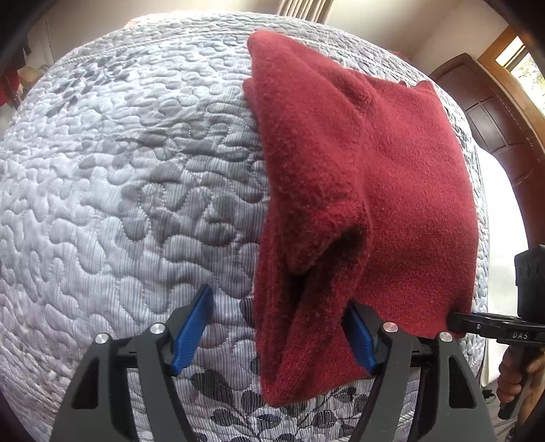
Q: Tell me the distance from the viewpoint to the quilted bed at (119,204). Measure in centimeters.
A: It's roughly 11.2 cm from the lens.
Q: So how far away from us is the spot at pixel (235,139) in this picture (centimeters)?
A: 15.0 cm.
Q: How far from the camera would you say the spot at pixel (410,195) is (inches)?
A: It's 4.7 in away.
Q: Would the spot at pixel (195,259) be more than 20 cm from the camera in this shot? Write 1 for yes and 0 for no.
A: 0
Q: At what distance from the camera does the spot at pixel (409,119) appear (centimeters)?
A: Somewhere near 14.6 cm.
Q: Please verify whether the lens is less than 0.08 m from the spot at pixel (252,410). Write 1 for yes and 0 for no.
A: 0
